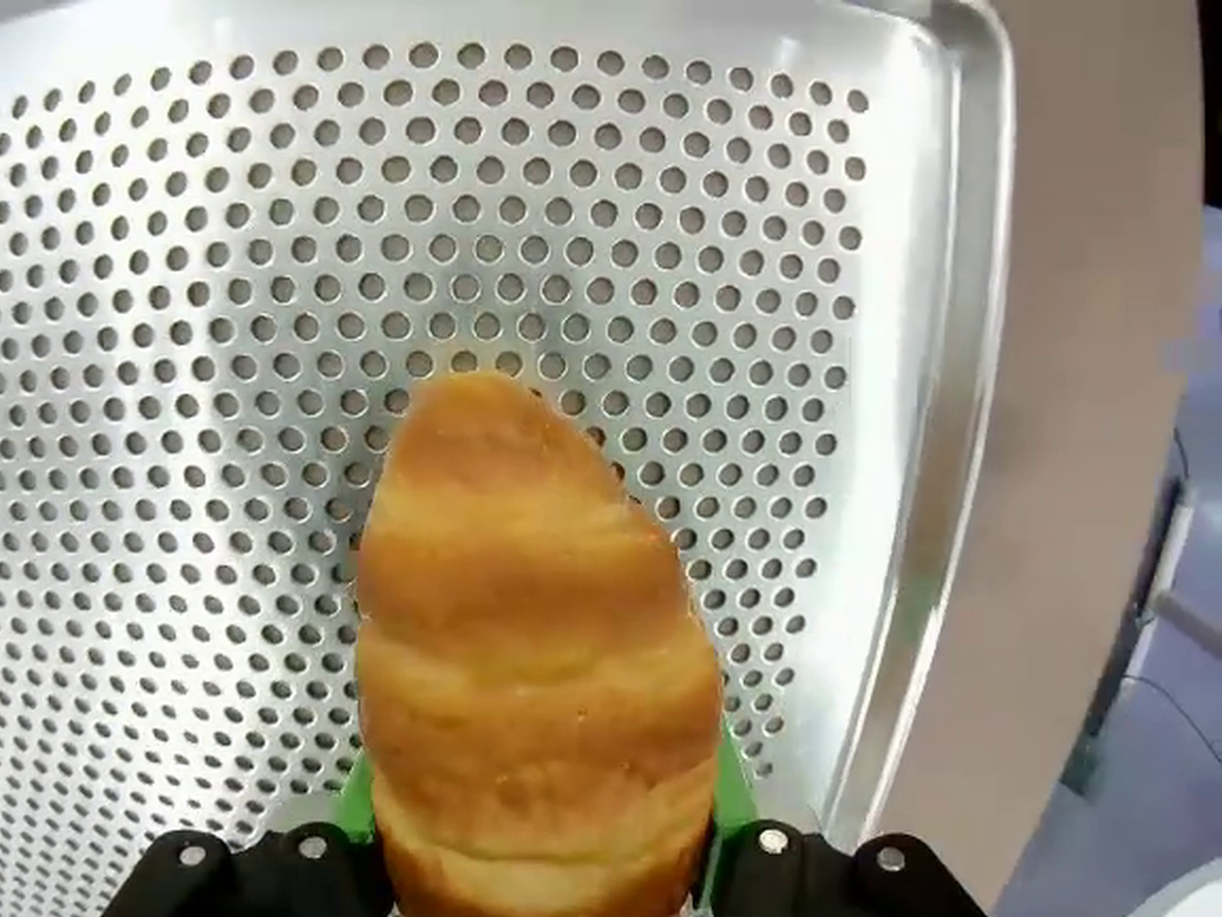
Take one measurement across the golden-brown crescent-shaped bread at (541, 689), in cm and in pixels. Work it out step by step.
Real span: about 5.0 cm
Edge pixels: (358, 689), (719, 689)
Apparent span = 719 - 358 = 361 px
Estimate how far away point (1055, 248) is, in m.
0.137
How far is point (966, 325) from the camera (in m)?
0.135
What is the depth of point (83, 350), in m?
0.127
